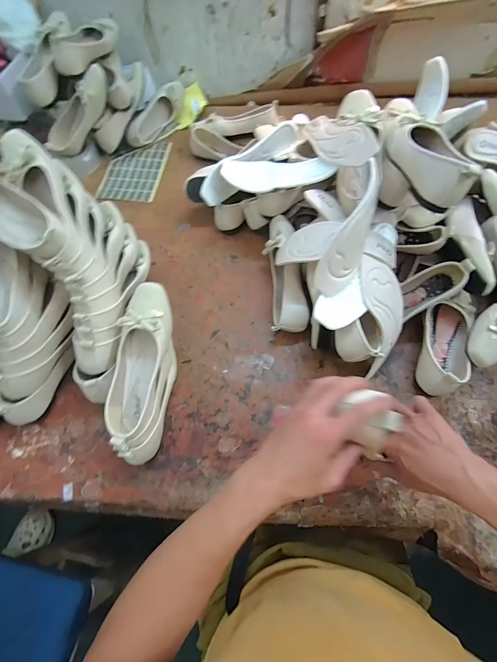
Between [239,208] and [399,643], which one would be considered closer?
[399,643]

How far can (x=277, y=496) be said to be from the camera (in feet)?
0.970

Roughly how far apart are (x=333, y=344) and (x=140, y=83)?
2.961 ft

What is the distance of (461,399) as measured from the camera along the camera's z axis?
1.768 ft

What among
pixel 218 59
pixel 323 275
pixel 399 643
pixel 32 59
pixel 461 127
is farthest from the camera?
pixel 218 59

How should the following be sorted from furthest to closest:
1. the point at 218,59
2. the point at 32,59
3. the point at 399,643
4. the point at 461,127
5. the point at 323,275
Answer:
the point at 218,59 > the point at 32,59 > the point at 461,127 > the point at 323,275 > the point at 399,643

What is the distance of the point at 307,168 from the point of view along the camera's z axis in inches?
23.08

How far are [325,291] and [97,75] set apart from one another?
79.5 cm

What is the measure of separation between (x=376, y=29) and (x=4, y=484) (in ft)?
4.477

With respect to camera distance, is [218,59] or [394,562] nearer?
[394,562]

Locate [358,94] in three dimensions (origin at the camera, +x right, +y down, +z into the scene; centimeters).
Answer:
(21.4, -46.3, 58.5)

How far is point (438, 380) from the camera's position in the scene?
0.498 m

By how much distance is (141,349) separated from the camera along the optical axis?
51.3cm

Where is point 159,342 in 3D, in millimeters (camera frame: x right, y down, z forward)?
(-141, 19, 477)

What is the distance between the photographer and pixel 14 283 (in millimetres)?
475

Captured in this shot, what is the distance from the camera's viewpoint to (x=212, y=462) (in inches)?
20.60

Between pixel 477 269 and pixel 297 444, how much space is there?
0.468 metres

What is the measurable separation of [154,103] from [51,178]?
25.04 inches

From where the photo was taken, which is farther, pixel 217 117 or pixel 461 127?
pixel 217 117

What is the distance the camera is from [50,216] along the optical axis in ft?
1.398

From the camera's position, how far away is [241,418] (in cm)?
55.1

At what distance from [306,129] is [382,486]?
0.710m

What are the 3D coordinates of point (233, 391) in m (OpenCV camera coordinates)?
(-0.029, 0.115, 0.574)
